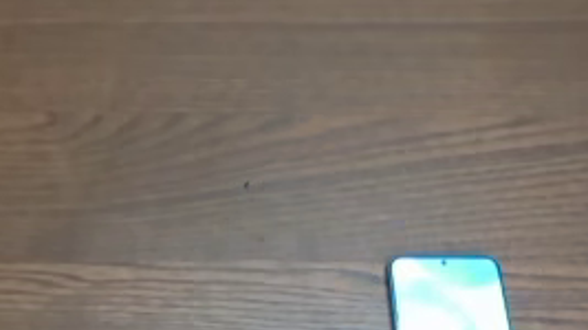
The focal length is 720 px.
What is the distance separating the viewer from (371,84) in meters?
0.58

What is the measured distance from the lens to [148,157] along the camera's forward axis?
20.52 inches

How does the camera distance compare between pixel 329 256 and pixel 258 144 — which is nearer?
pixel 329 256

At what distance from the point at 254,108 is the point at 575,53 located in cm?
26.9

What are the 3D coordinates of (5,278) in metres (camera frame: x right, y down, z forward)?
(-0.196, 0.077, 0.462)

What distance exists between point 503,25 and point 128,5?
310mm

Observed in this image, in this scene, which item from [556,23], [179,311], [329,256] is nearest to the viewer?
[179,311]

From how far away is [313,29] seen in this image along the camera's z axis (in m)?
0.60

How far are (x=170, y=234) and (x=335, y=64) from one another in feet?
0.64

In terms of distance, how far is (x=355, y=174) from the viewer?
536 mm

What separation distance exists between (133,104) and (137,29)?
7.3 cm

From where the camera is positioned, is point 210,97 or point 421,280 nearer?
point 421,280

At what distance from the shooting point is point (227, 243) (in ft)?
1.63

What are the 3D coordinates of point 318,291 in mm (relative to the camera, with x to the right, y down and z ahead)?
(15, 86, 488)

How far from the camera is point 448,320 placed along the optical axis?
1.583ft

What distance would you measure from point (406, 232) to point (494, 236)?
62mm

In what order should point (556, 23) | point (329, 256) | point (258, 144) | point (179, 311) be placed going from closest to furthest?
point (179, 311) → point (329, 256) → point (258, 144) → point (556, 23)

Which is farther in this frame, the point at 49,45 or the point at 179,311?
the point at 49,45

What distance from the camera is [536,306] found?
1.651 feet

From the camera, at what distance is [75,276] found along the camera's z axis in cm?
47.0

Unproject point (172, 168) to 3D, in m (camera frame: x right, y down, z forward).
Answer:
(-0.090, 0.003, 0.520)

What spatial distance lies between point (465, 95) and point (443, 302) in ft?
0.58

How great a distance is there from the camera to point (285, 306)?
1.573 feet
